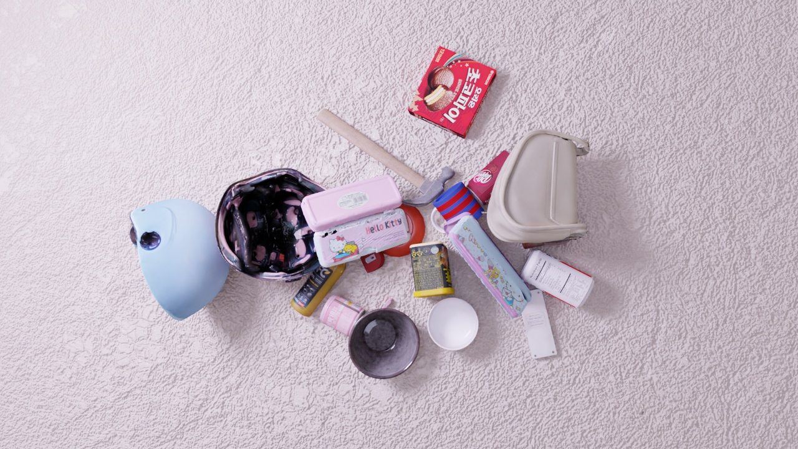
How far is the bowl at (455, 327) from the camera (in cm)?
116.9
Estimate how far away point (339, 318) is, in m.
1.169
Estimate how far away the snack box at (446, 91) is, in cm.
121.8
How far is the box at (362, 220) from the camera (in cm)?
114.3
